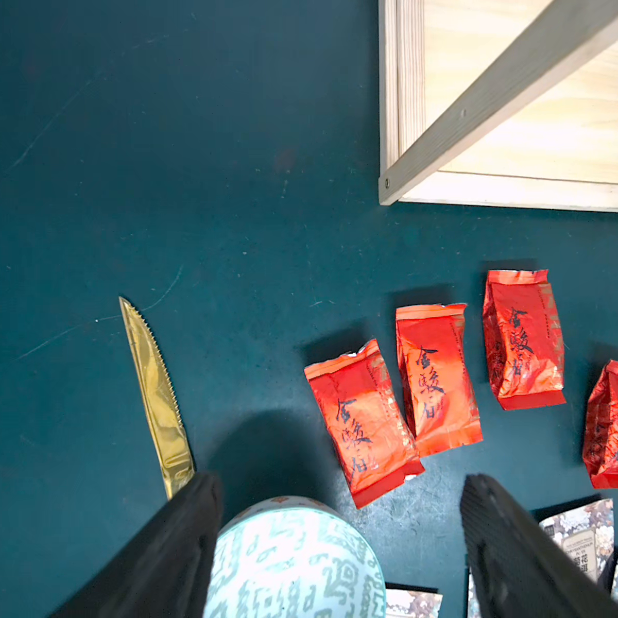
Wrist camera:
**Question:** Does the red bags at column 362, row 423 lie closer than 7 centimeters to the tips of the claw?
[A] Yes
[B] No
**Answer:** [B] No

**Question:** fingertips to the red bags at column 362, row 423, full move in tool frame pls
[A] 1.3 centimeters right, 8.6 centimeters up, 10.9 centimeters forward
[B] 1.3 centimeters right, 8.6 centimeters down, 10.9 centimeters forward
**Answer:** [B] 1.3 centimeters right, 8.6 centimeters down, 10.9 centimeters forward

